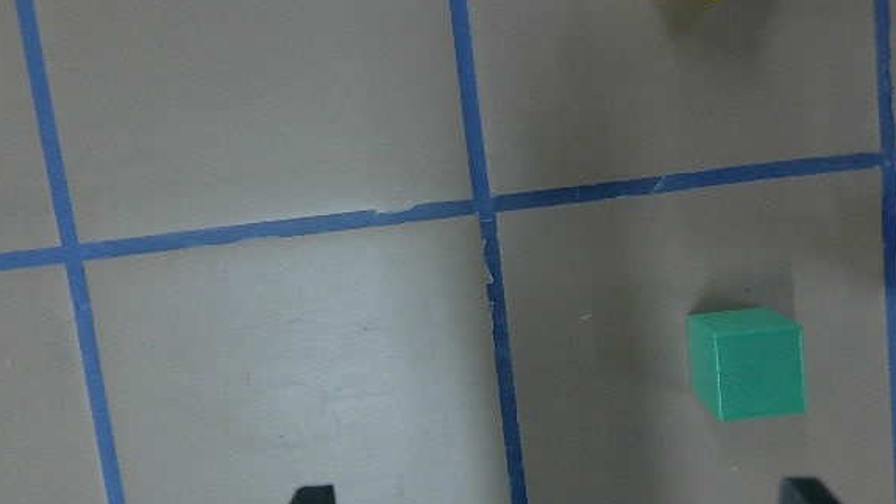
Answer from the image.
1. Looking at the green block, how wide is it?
Around 64 millimeters.
